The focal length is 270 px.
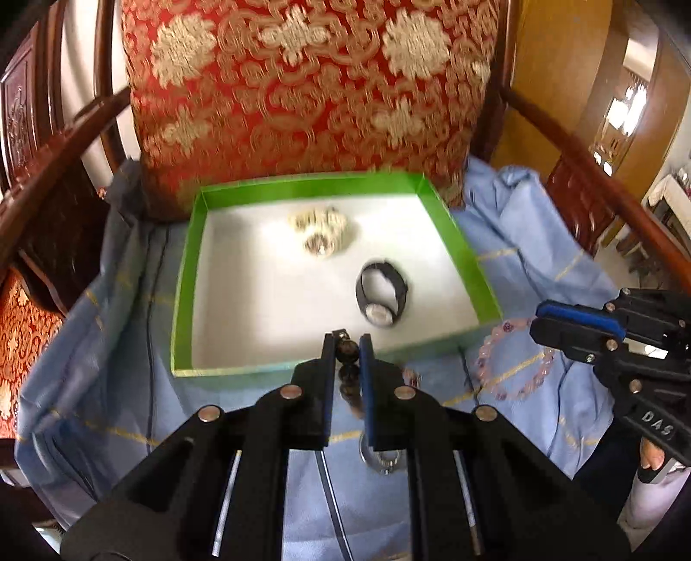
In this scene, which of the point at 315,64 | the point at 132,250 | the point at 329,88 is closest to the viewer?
the point at 315,64

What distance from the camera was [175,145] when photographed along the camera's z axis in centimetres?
21.6

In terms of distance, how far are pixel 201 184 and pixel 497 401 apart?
405 mm

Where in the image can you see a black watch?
[382,295]

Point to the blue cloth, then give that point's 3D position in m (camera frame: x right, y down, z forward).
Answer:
[518, 242], at (0.248, -0.046, 0.320)

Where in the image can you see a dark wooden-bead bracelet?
[347, 366]

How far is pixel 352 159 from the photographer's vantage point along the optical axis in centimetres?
27.5

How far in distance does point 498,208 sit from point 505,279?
0.141m

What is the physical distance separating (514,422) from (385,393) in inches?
9.30

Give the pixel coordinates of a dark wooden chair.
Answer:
(604, 172)

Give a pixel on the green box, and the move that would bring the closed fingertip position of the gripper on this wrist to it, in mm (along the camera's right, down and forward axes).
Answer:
[181,276], offset (-137, -33, 63)

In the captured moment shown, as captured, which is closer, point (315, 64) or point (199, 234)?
point (315, 64)

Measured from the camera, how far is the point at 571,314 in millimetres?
102

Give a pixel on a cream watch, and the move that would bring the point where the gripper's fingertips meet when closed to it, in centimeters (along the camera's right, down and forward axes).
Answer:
[321, 232], offset (-2.4, -7.9, 14.8)

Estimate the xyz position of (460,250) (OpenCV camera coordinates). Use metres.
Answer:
(0.121, -0.025, 0.260)

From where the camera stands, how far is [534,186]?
1.049 feet

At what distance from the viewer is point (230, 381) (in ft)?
0.589

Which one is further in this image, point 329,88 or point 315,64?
point 329,88

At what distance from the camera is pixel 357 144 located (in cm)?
25.9

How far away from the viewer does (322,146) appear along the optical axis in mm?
255

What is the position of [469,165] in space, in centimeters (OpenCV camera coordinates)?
(21.9, -19.2, 40.3)

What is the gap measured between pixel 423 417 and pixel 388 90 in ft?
0.879

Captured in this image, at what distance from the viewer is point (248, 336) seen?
244 mm
